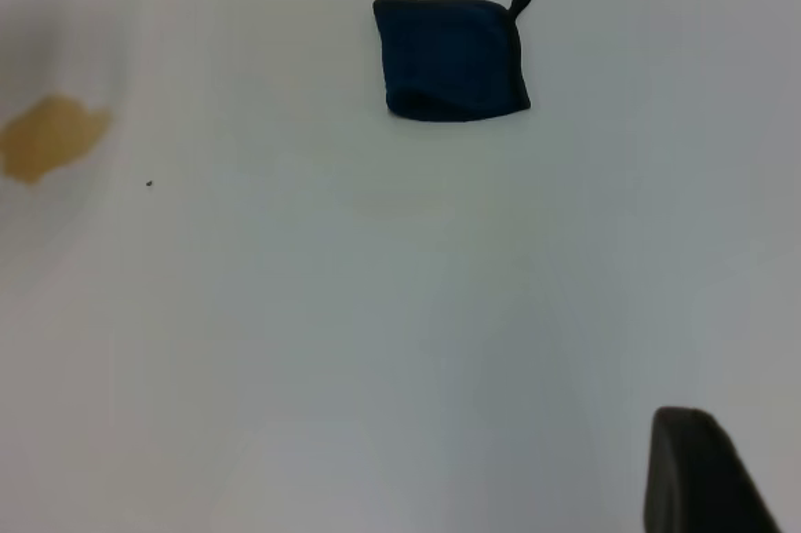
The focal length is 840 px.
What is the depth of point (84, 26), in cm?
66.2
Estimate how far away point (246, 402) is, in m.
0.495
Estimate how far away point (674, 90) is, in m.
0.627
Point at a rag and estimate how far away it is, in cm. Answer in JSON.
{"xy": [454, 54], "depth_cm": 63.2}
